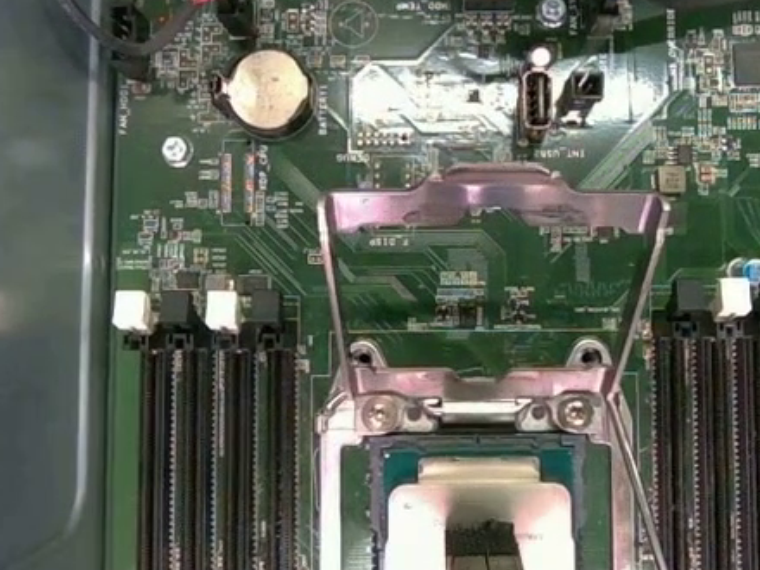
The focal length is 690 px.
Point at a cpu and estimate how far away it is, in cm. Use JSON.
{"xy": [430, 517], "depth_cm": 15.9}
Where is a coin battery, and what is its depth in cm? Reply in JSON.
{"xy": [268, 92], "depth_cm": 16.7}
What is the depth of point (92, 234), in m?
0.164
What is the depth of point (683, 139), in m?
0.172
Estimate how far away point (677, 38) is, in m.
0.174
